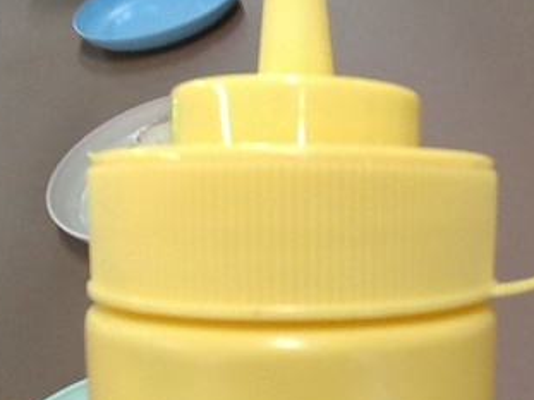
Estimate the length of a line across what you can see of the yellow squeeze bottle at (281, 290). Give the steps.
Real span ≈ 4.8 cm
Edge pixels: (90, 290), (490, 290)
Span in the image = 490 - 90 = 400 px
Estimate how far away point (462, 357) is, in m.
0.077
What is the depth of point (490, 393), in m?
0.084
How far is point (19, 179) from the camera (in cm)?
58.9
